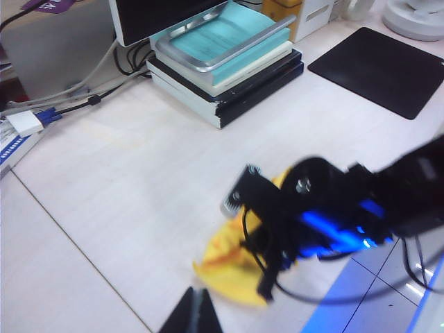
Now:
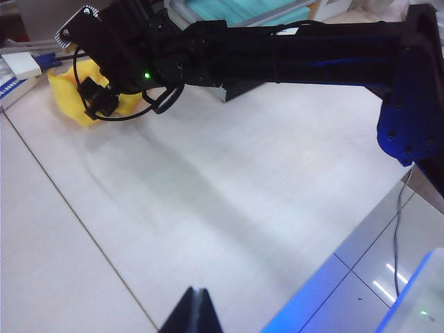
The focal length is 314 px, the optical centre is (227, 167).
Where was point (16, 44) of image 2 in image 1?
[17, 105]
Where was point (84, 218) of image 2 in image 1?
[97, 262]
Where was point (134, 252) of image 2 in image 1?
[148, 290]
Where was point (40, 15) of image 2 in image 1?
[36, 75]
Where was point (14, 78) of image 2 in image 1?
[18, 136]
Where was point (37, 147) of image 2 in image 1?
[46, 199]
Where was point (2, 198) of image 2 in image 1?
[17, 253]
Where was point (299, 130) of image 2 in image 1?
[296, 146]
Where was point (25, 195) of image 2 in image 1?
[39, 248]
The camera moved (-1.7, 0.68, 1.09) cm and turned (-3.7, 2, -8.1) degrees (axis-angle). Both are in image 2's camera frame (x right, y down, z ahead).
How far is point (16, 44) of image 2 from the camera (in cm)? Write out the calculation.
Match in image 1: (17, 105)
Lens distortion: small
Without the rotation = (17, 105) rotated by (3.7, -2, 8.1) degrees = (10, 51)
Shift in y = 51 − 44 = 7 px, too small to triangulate
Depth ≈ 54.2 cm
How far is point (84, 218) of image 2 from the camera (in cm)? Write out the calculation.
Match in image 1: (97, 262)
Lens distortion: small
Without the rotation = (97, 262) rotated by (3.7, -2, 8.1) degrees = (75, 222)
Shift in x = 75 − 84 = -9 px, too small to triangulate
Depth ≈ 42.6 cm
